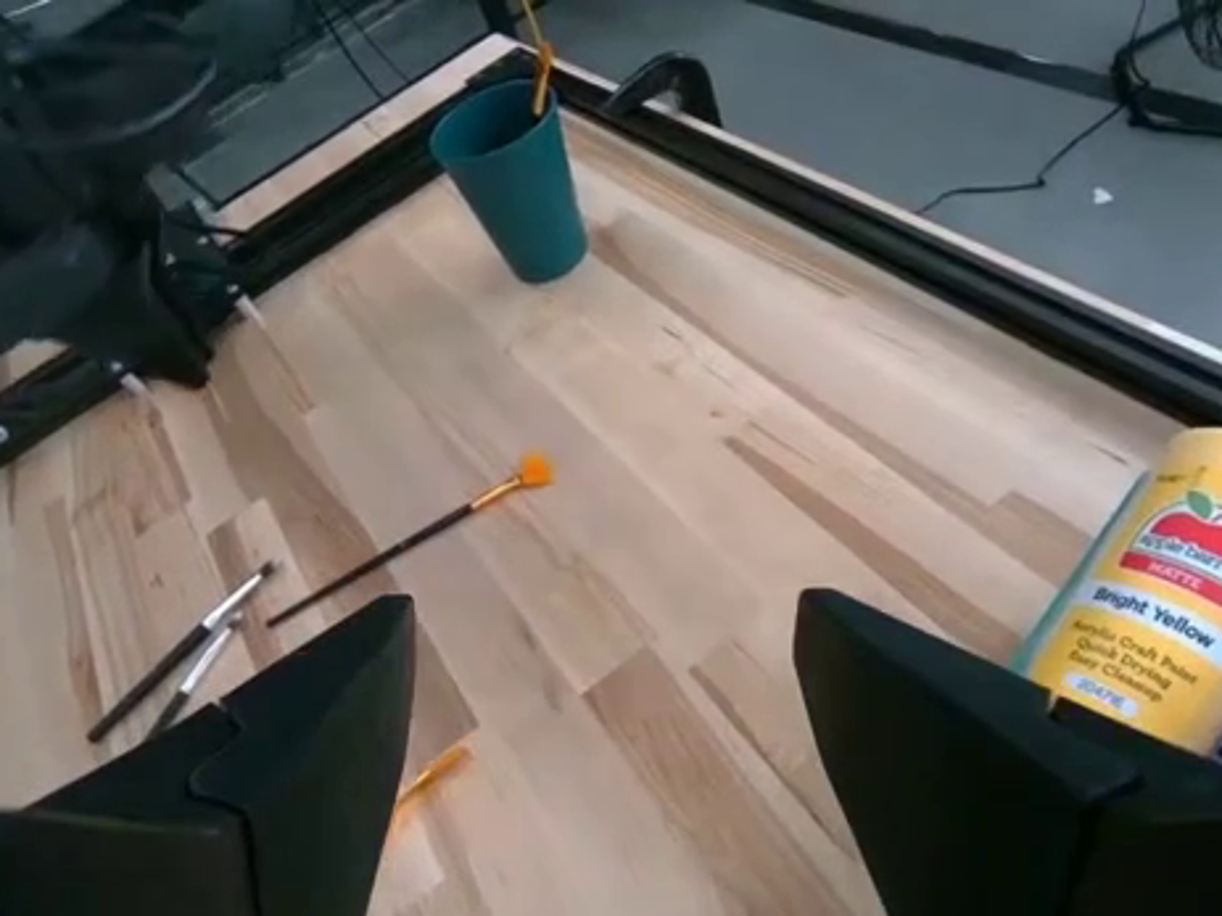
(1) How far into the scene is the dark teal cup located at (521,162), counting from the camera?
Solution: Approx. 500 millimetres.
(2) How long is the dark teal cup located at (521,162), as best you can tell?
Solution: Approx. 124 millimetres.
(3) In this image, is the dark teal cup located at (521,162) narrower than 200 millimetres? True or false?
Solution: True.
